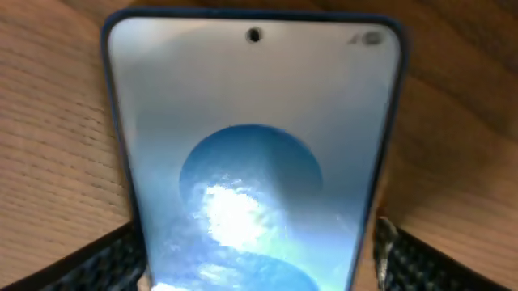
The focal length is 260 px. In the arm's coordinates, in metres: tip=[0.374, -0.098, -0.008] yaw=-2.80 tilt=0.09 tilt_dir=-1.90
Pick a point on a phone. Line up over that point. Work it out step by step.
Phone: at (254, 92)
Going straight down, the gripper lands at: (258, 238)
Gap right in the image ~ -0.001 m
Gap up in the image ~ 0.053 m
Image right, in the arm's axes = (cos(yaw), sin(yaw)) = (cos(-2.80), sin(-2.80)) = (-0.942, -0.335)
Image up, in the arm's axes = (-sin(yaw), cos(yaw)) = (0.335, -0.942)
Move = gap right * image right + gap up * image up = -0.001 * (-0.942, -0.335) + 0.053 * (0.335, -0.942) = (0.019, -0.050) m
New position = tip + move = (0.374, -0.098) + (0.019, -0.050) = (0.393, -0.148) m
Distance to move = sqrt(0.019**2 + (-0.050)**2) = 0.053 m
Lined up already (within 0.02 m)? 0.053 >= 0.02, so no
